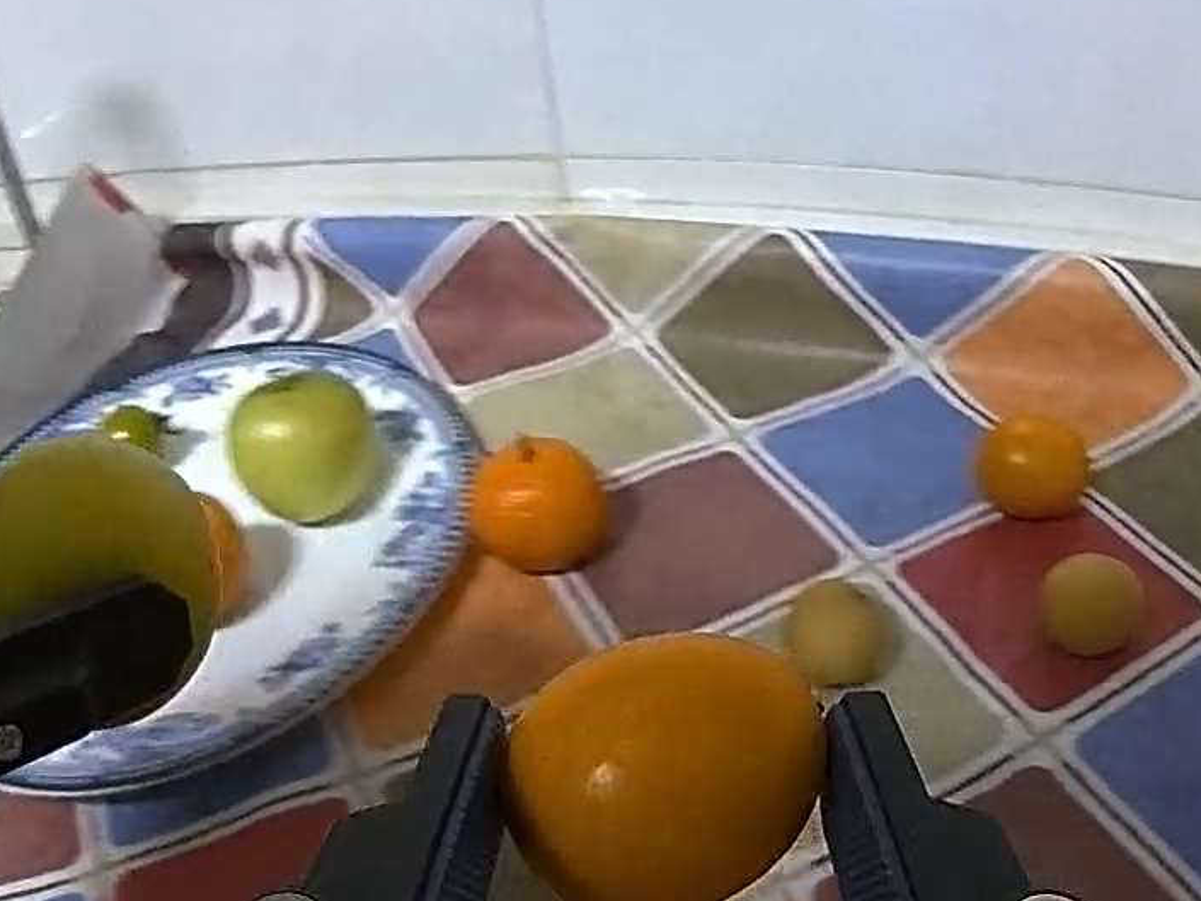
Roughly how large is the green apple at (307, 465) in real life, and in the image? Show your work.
True size ≈ 4.8 cm
Opposite edges: (283, 376), (323, 520)
Size in pixels = √((323 − 283)² + (520 − 376)²) = 149 px
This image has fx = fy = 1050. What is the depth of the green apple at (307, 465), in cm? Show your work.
Depth = focal length × true size ÷ size in pixels = 1050 × 4.8 ÷ 149 = 33.8 cm
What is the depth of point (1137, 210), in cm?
35.5
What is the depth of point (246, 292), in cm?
46.5
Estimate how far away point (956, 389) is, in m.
0.37
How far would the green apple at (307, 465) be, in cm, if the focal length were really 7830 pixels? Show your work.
Depth = focal length × true size ÷ size in pixels = 7830 × 4.8 ÷ 149 = 252.2 cm
